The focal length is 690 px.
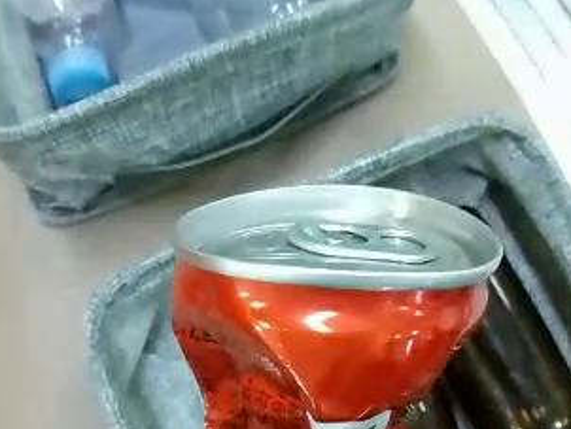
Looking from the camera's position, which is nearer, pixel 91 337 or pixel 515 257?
pixel 91 337

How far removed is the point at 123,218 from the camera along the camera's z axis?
368 millimetres

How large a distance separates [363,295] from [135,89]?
0.667 ft

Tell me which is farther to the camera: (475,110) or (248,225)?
(475,110)

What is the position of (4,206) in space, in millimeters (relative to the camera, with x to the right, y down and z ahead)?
(-161, -7, 373)

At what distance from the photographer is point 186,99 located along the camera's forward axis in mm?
293

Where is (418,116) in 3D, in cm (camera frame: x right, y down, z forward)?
(7.4, -5.5, 37.5)

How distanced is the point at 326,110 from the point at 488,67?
0.337ft

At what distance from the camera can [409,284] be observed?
9.5 cm

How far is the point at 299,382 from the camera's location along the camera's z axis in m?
0.096

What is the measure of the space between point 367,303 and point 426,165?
0.229 m

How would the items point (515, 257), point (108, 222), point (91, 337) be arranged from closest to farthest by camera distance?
point (91, 337) → point (515, 257) → point (108, 222)

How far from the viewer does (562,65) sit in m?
0.541

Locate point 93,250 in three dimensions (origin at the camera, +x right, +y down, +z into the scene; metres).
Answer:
(-0.105, 0.019, 0.364)

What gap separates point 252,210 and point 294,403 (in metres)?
0.037

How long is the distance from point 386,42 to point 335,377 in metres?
0.267

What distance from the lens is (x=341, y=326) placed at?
0.095 meters

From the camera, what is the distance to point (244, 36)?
0.925ft

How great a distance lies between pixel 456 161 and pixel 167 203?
15.5 centimetres

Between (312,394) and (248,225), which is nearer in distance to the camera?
(312,394)

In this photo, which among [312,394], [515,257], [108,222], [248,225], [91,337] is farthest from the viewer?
[108,222]

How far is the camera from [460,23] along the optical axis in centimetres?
38.9

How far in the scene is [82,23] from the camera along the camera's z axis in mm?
391
